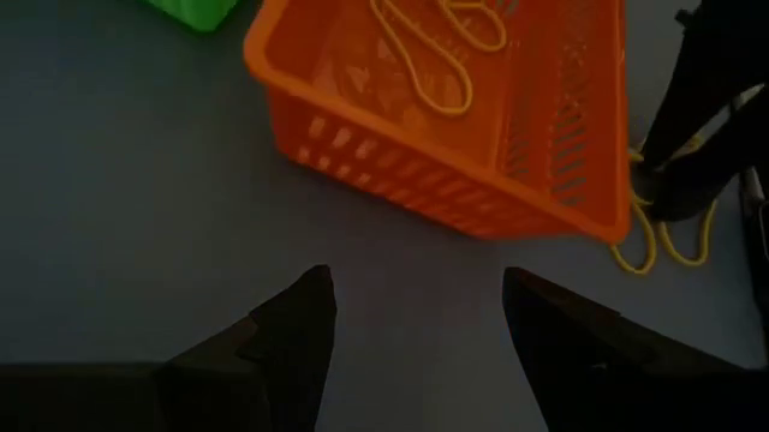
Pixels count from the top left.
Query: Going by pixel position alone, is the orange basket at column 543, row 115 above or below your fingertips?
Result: Above.
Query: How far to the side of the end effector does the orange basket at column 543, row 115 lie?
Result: Right: 55 millimeters.
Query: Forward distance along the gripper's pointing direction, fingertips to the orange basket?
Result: 70 millimeters.
